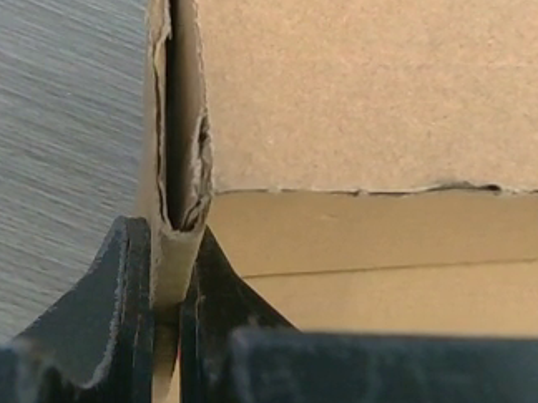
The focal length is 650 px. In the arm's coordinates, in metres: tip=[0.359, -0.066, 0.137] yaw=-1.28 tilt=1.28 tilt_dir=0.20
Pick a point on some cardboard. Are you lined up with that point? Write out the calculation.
Cardboard: pixel (427, 106)
Where the gripper would land if it went straight down: (164, 239)
Offset right in the picture: about 0.024 m
Offset up in the picture: about 0.007 m
Picture right, in the arm's axes = (cos(yaw), sin(yaw)) = (cos(-1.28), sin(-1.28)) = (0.287, -0.958)
Picture up, in the arm's axes = (-sin(yaw), cos(yaw)) = (0.958, 0.287)
Move = offset right * picture right + offset up * picture up = 0.024 * (0.287, -0.958) + 0.007 * (0.958, 0.287) = (0.014, -0.021) m
New position = tip + move = (0.359, -0.066) + (0.014, -0.021) = (0.373, -0.087) m
Distance to move = sqrt(0.014^2 + (-0.021)^2) = 0.025 m
Lined up (within 0.02 m)? 0.025 >= 0.02, so no
